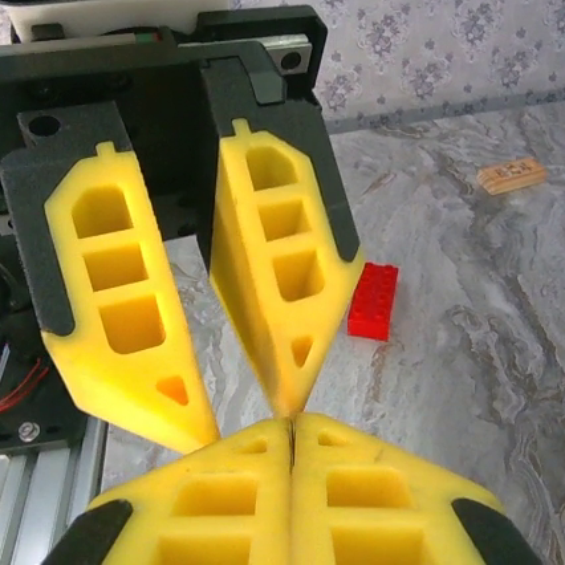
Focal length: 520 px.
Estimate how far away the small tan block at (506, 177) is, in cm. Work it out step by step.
Actual size ≈ 7.1 cm
Opposite edges: (477, 184), (546, 168)
Size in pixels = √((546 - 477)² + (184 - 168)²) = 71 px
Depth = focal length × actual size / size in pixels = 520 × 7.1 / 71 = 52.0 cm
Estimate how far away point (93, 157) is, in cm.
10.5
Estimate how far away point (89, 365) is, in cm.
9.2
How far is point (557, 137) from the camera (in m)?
0.590
